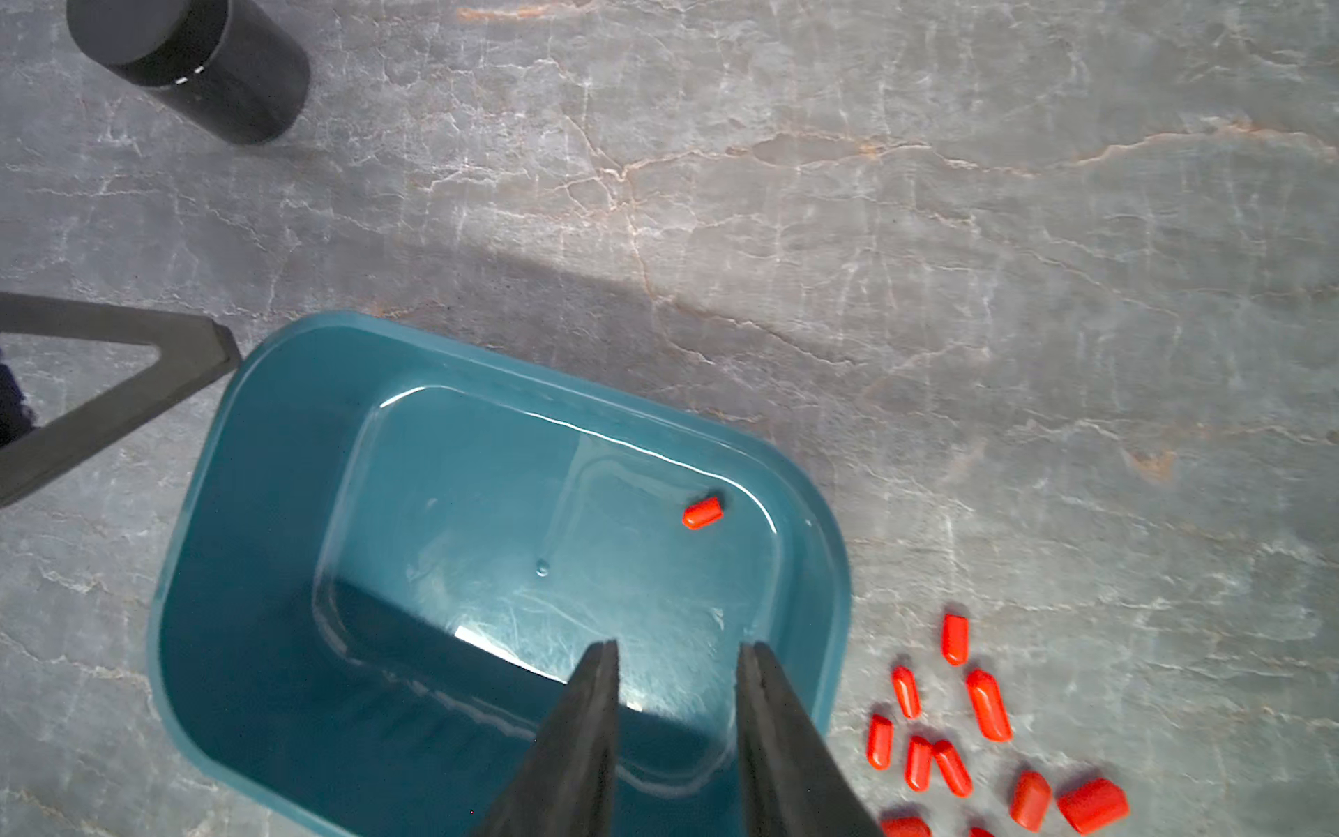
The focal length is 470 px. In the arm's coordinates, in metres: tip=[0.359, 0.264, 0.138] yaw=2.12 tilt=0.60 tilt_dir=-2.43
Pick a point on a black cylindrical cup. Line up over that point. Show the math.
Black cylindrical cup: at (197, 64)
Where the gripper would land: (704, 564)
Gap right in the image ≈ -0.226 m
Gap up in the image ≈ 0.209 m
Image right, in the arm's axes = (cos(yaw), sin(yaw)) = (cos(2.12), sin(2.12)) = (-0.522, 0.853)
Image up, in the arm's axes = (-sin(yaw), cos(yaw)) = (-0.853, -0.522)
Move = gap right × image right + gap up × image up = -0.226 × (-0.522, 0.853) + 0.209 × (-0.853, -0.522) = (-0.060, -0.302) m
New position = tip + move = (0.359, 0.264) + (-0.060, -0.302) = (0.299, -0.038) m
Distance to move = √((-0.060)² + (-0.302)²) = 0.308 m
Lined up already (within 0.02 m)? 0.308 ≥ 0.02, so no
